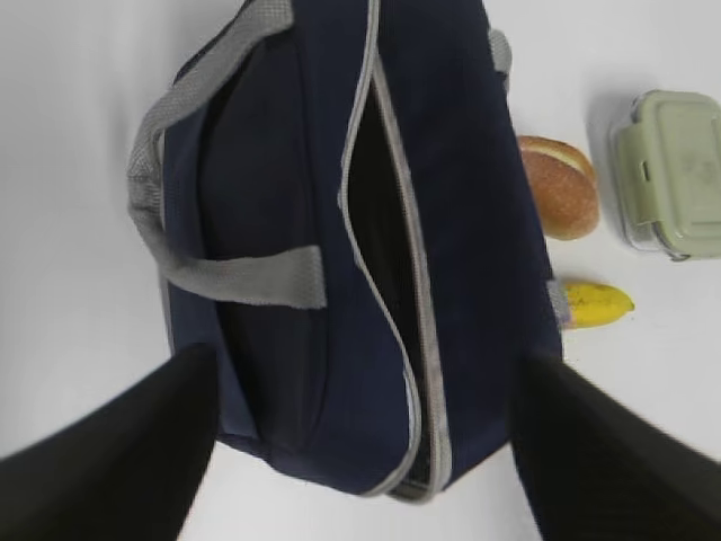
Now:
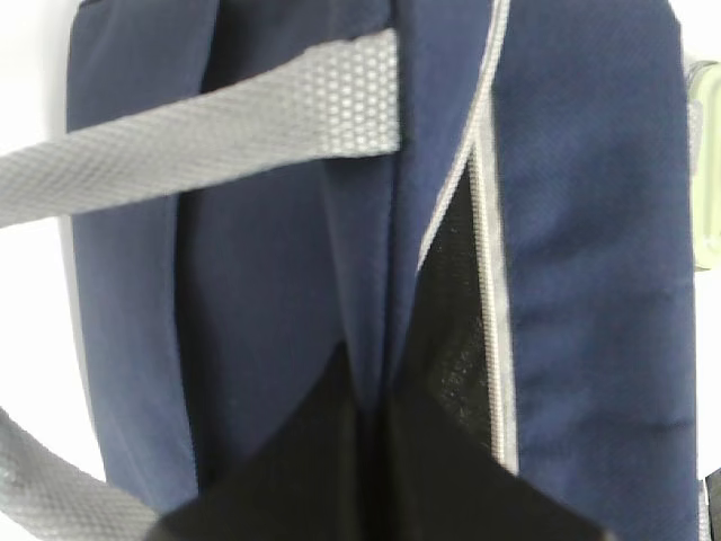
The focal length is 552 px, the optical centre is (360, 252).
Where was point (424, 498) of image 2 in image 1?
on the gripper
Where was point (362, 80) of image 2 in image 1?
out of view
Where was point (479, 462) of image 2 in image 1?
on the gripper
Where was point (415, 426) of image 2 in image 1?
on the gripper
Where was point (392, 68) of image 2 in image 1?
out of view
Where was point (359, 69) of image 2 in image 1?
out of view
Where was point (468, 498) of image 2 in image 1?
on the gripper
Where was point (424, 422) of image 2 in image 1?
on the gripper
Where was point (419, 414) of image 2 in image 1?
on the gripper
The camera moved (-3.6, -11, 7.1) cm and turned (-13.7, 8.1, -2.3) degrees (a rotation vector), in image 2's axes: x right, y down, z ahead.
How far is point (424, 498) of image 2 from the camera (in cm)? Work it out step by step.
In image 1: it moves with the camera, so can't triangulate
Estimated depth: about 6.4 cm
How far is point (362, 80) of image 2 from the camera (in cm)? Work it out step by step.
In image 1: out of view, so can't triangulate
Estimated depth: about 8.5 cm
